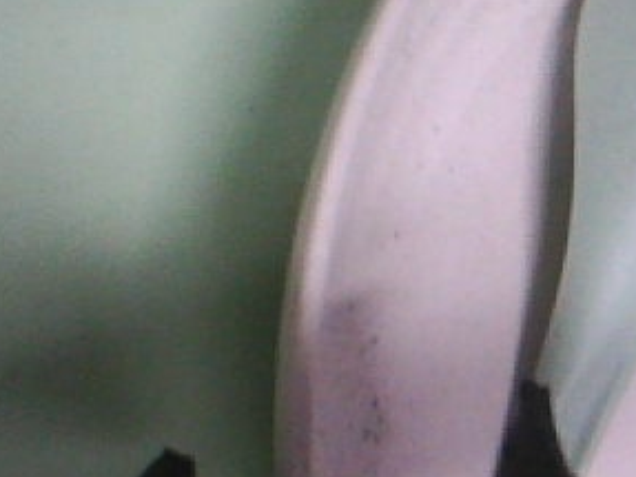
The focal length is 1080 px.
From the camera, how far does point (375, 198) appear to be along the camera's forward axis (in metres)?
0.145

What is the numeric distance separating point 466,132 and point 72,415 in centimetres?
6.7

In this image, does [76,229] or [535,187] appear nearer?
[76,229]

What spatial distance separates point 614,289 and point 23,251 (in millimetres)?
86

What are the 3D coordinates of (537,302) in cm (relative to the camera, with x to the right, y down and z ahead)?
(3.4, 1.0, 16.6)

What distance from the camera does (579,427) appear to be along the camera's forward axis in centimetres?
16.5

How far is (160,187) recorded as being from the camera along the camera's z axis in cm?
14.3

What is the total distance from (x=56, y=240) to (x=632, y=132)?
3.34 inches

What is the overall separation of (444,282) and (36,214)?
0.057 meters

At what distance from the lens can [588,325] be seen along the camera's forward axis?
6.43 inches

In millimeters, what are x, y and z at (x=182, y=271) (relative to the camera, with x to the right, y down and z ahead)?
(-18, 4, 145)

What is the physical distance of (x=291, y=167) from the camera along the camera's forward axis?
15.3 cm

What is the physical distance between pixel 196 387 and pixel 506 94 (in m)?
0.062

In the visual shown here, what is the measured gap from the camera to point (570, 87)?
0.166 metres

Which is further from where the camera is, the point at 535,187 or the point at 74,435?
the point at 535,187

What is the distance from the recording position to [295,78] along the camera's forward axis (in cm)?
15.3

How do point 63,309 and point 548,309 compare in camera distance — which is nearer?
point 63,309

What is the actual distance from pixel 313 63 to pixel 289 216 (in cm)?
2.2

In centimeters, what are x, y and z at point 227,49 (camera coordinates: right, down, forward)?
(-1.2, -2.5, 14.8)

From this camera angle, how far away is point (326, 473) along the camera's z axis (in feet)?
0.469

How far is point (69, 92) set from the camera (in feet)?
0.452
